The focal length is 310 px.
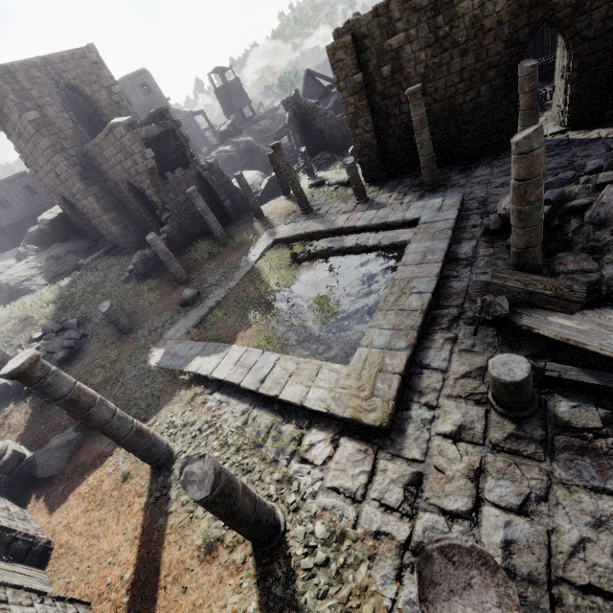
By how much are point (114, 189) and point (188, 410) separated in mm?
16707

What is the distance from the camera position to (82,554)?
6129 millimetres

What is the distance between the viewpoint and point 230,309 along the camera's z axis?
41.2 feet

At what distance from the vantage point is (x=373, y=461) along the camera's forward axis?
563 centimetres

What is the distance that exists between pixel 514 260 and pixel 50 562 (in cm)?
1183

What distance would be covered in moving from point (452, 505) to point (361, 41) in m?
17.1

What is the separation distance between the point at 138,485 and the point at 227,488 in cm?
415

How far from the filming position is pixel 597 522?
3891mm

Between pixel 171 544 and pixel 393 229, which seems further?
pixel 393 229

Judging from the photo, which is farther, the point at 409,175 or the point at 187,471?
the point at 409,175

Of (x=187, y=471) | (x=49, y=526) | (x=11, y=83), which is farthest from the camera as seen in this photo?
(x=11, y=83)

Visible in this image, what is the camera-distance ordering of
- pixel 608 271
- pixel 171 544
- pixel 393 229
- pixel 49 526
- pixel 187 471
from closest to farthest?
pixel 187 471, pixel 171 544, pixel 608 271, pixel 49 526, pixel 393 229

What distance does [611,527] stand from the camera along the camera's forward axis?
3.81 m

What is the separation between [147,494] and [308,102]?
28.6 m

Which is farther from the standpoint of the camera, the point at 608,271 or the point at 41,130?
the point at 41,130

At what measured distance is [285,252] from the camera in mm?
14469

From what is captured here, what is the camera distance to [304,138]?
2711cm

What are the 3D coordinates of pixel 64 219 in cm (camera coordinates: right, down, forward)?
(-1816, -651, 2302)

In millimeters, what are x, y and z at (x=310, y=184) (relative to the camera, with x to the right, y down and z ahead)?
(300, -8504, 21344)

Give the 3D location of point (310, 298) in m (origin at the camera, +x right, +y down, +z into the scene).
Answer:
(0.16, -0.30, 11.14)

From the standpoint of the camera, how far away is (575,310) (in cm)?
588

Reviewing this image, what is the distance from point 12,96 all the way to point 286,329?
19178 mm

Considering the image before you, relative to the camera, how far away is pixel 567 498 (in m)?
4.17
